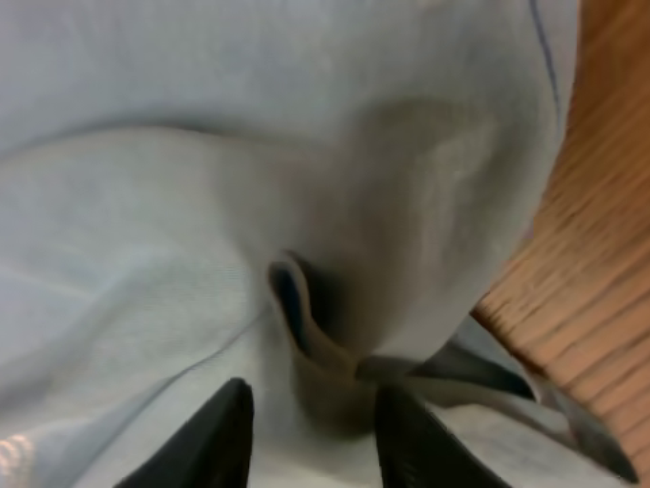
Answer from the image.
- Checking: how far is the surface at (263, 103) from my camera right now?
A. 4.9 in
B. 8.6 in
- A.
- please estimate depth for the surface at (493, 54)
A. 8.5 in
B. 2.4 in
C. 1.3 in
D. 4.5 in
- D.
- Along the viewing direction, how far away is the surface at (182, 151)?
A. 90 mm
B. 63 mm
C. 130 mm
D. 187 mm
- C.
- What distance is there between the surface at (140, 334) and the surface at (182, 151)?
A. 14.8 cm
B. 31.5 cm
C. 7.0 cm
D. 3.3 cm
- C.
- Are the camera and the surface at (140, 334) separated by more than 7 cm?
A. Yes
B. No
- A.
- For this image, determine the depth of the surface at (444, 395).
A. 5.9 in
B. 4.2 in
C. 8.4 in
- A.
